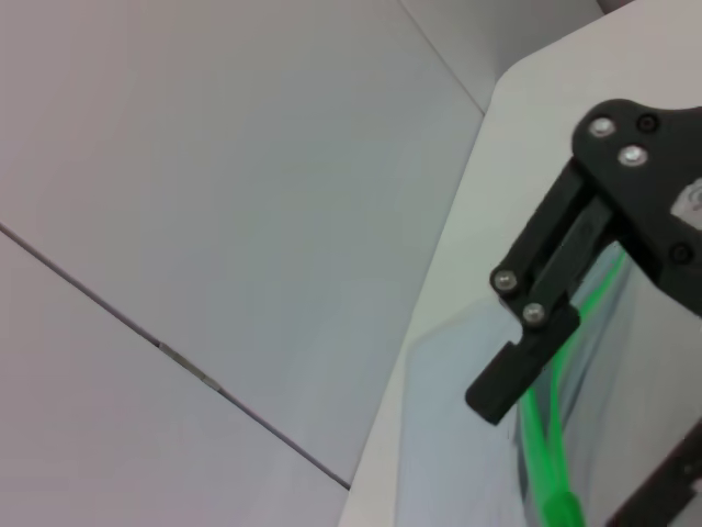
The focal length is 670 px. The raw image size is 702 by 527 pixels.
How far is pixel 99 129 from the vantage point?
14.79 inches

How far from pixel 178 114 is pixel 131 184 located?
0.198 ft

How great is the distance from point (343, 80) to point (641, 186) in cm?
43.0

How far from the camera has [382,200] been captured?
0.541m

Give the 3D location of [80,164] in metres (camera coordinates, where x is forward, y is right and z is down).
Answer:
(0.364, -0.142, -0.055)

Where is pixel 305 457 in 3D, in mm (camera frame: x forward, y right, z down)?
(429, -25, 122)

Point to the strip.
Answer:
[539,448]

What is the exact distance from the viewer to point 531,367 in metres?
0.149

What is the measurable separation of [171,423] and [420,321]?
0.734 ft

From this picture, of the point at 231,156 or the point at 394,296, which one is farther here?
the point at 394,296

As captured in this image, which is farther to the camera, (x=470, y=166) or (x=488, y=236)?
(x=470, y=166)

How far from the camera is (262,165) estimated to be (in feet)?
1.494

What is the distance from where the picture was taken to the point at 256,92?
46.4 centimetres

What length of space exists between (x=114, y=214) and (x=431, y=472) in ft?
0.789

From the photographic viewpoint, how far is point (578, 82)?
596 millimetres

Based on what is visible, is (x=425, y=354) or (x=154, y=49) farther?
(x=425, y=354)

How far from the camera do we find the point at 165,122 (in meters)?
0.407

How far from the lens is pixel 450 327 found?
0.492m
